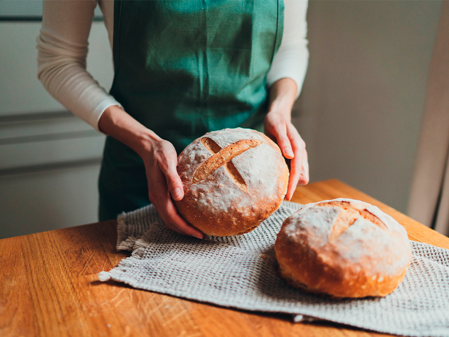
(1) Ignore everything else; how wide is the round bread loaf seen at [343, 250]? Report lengths in cm.
Solution: 20.5
